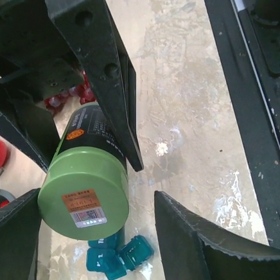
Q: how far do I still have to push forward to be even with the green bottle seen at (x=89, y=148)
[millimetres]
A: Around 16 millimetres.
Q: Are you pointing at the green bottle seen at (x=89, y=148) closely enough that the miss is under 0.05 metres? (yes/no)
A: Yes.
